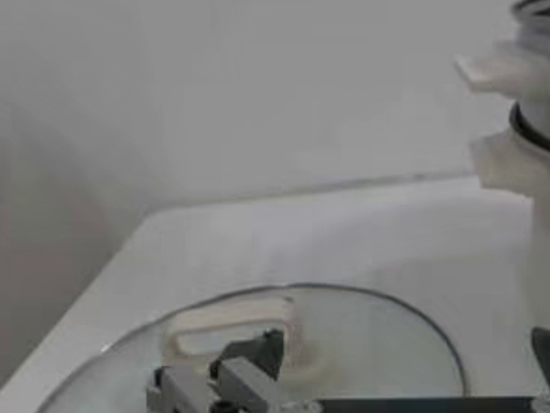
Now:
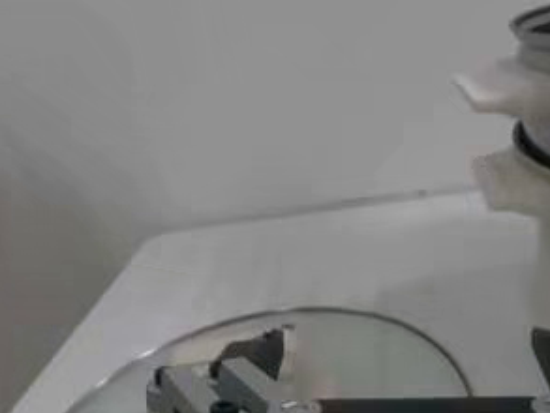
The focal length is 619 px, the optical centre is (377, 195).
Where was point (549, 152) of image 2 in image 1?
[543, 133]
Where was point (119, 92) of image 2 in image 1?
[123, 68]
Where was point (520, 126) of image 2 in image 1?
[517, 108]
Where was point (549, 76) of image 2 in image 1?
[545, 57]
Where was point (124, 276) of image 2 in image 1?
[125, 250]
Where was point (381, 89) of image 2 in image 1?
[383, 71]
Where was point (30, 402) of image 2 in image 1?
[32, 367]
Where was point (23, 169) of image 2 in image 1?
[26, 142]
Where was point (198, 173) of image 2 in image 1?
[199, 150]
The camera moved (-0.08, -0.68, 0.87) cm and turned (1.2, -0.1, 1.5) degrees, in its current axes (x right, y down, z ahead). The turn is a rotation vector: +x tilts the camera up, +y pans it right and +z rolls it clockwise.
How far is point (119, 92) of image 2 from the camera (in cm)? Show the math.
Match in image 1: (123, 68)
Lens distortion: small
Without the rotation = (123, 68) rotated by (-1.2, 0.1, -1.5) degrees = (122, 88)
Shift in y = 88 - 92 = -4 px, too small to triangulate
Depth ≈ 69.0 cm
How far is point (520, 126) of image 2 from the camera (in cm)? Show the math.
Match in image 1: (517, 108)
Lens distortion: small
Without the rotation = (517, 108) rotated by (-1.2, 0.1, -1.5) degrees = (516, 118)
Shift in y = 118 - 126 = -8 px, too small to triangulate
Depth ≈ 39.9 cm
